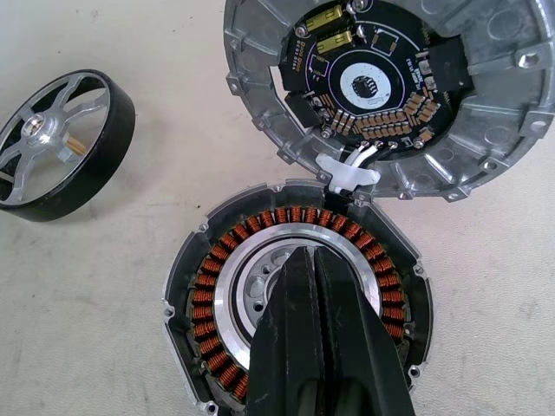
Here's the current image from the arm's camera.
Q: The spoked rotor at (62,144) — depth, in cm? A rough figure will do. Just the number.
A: 15
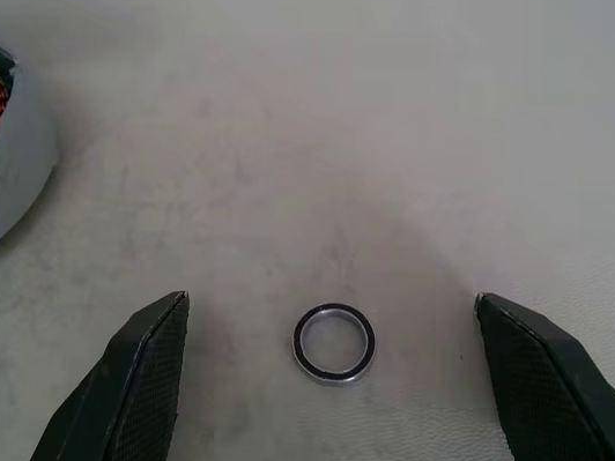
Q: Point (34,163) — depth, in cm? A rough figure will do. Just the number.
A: 12
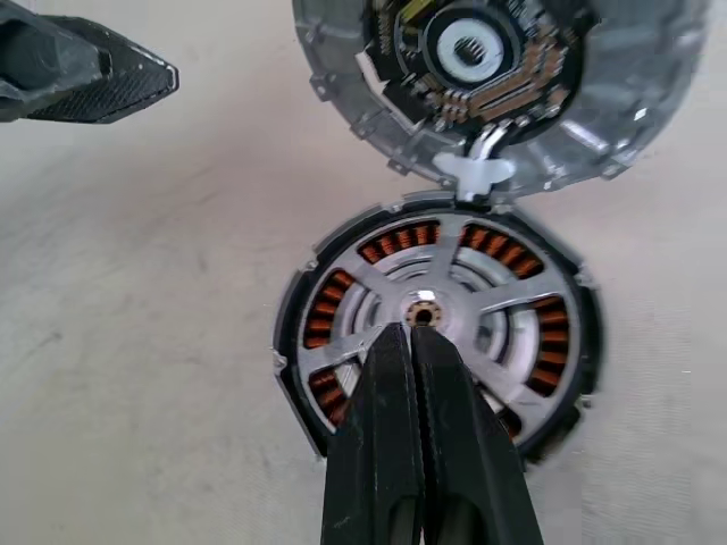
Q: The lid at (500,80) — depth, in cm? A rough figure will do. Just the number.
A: 10
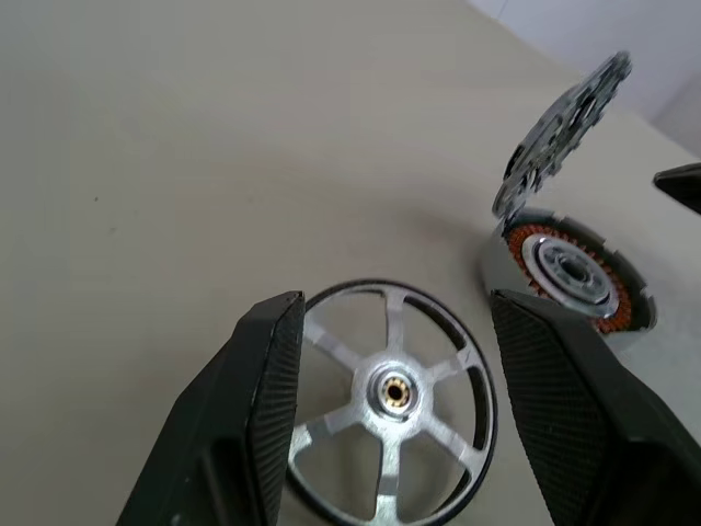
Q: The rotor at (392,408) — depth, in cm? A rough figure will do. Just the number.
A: 13
